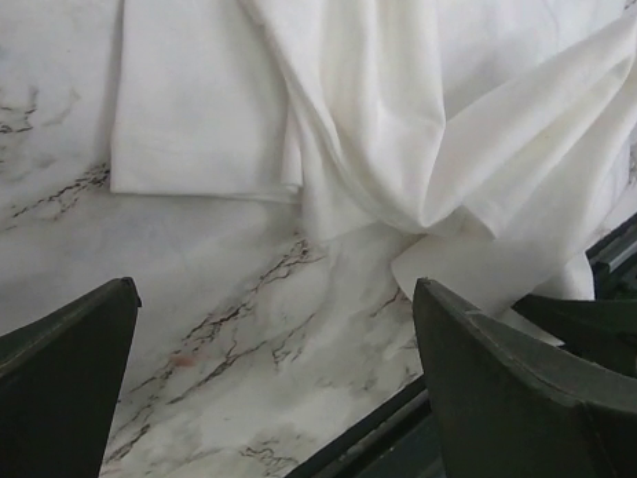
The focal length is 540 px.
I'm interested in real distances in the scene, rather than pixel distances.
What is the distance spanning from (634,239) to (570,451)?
518 millimetres

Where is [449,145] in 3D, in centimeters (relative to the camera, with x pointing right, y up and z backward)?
(5.1, 3.7, -21.4)

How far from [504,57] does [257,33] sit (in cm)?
16.6

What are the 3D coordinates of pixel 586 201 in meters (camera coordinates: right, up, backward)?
(0.112, 0.016, -0.229)

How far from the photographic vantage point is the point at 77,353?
0.360ft

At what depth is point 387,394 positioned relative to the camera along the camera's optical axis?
12.07 inches

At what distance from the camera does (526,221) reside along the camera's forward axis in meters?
0.236

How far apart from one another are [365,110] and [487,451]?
133 mm

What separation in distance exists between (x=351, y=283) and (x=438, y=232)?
0.155 ft

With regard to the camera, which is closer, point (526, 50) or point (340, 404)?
point (340, 404)

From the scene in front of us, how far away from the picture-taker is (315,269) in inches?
9.58

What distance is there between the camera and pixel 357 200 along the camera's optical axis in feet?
0.732

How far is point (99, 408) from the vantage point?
12.3cm

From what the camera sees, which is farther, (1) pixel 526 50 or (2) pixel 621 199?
(2) pixel 621 199

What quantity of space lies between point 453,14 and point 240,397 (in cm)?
20.5

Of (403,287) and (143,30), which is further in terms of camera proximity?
(403,287)

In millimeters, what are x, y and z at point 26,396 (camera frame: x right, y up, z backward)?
(-49, -27, -89)

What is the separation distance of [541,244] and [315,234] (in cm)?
10.1

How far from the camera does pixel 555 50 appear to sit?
0.331 meters

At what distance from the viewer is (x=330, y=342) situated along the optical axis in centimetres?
26.4

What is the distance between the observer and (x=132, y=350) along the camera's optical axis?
0.192 m

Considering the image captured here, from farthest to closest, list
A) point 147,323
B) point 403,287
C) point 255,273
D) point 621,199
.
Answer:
point 621,199 > point 403,287 > point 255,273 > point 147,323

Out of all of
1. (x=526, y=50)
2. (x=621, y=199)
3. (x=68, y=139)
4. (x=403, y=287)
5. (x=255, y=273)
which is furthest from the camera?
(x=621, y=199)
